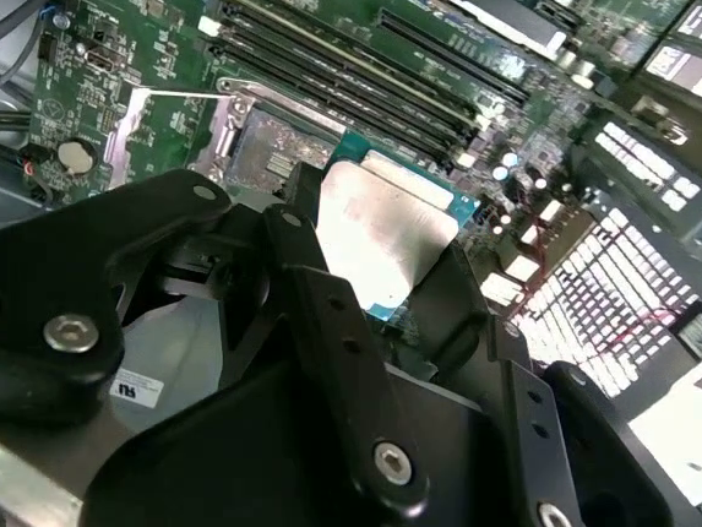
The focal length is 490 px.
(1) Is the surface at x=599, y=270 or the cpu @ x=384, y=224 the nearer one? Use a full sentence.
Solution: The surface at x=599, y=270 and the cpu @ x=384, y=224 differ in depth, and the closer of them is the cpu @ x=384, y=224.
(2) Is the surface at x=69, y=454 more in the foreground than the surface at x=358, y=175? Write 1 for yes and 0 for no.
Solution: 1
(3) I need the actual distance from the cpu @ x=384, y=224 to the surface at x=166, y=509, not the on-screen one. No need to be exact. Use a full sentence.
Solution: Going straight from the cpu @ x=384, y=224 to the surface at x=166, y=509 covers 109 millimetres.
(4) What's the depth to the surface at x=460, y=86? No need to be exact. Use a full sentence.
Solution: Measured from the camera, the surface at x=460, y=86 is 259 millimetres away.
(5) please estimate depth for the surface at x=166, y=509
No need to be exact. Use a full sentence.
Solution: In camera coordinates, the surface at x=166, y=509 has a depth of 54 millimetres.
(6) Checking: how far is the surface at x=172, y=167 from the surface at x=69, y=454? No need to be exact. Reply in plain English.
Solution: Straight-line distance, the surface at x=172, y=167 to the surface at x=69, y=454: 255 millimetres.
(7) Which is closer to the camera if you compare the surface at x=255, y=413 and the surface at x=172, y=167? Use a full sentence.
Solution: Between the surface at x=255, y=413 and the surface at x=172, y=167, the one that comes first in depth is the surface at x=255, y=413.
